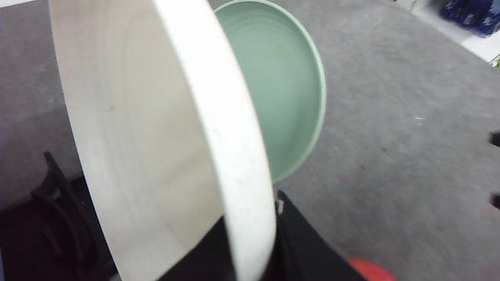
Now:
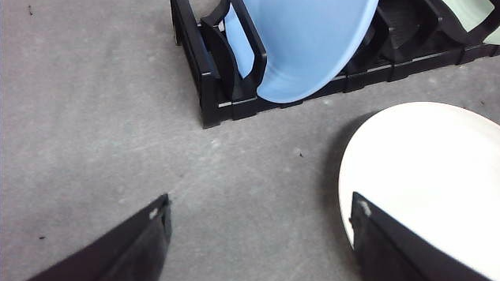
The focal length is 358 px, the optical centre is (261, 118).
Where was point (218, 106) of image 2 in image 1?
out of view
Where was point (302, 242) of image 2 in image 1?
out of view
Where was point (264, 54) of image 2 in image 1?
out of view
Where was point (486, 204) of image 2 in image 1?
out of view
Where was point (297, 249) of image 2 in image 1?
out of view
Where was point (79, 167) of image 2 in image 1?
out of view
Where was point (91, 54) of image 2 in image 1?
out of view
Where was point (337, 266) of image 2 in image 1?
out of view
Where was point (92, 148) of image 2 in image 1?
out of view
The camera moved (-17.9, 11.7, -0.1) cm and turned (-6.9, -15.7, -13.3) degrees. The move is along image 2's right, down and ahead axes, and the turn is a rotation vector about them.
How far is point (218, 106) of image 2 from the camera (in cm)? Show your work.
Same point in image 1: out of view, so can't triangulate
Estimated depth ≈ 32.7 cm
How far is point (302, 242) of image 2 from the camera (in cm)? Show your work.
Same point in image 1: out of view, so can't triangulate
Estimated depth ≈ 29.3 cm
